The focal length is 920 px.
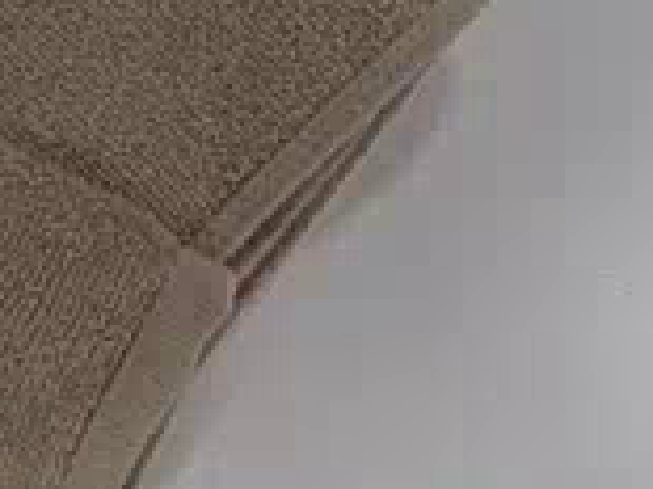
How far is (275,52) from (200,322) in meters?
0.066

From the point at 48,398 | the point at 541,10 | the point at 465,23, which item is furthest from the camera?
the point at 541,10

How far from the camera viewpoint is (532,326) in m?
0.250

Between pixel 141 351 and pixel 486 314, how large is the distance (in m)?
0.094

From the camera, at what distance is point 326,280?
0.769 feet

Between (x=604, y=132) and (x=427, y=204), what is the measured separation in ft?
0.177

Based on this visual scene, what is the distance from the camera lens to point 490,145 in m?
0.248

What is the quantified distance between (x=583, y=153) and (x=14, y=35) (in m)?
0.151

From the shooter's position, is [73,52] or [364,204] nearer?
[73,52]

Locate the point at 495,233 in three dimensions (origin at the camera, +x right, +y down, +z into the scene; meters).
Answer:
(0.043, -0.003, 0.248)

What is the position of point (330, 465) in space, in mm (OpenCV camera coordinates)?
(0, 56, 234)

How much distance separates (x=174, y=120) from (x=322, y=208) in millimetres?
45

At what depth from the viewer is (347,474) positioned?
23.5cm

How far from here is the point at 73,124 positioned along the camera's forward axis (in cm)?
20.8

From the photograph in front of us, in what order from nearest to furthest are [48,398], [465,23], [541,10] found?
1. [48,398]
2. [465,23]
3. [541,10]

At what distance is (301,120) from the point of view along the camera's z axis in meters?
0.216

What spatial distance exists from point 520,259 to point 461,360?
0.102 feet

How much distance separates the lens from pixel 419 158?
0.242 meters

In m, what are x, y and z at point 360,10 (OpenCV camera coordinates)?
(0.007, -0.055, 0.217)

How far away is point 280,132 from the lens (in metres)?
0.215

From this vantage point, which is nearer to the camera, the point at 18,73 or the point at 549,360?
the point at 18,73

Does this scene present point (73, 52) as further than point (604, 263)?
No

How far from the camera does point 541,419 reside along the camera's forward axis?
9.87 inches
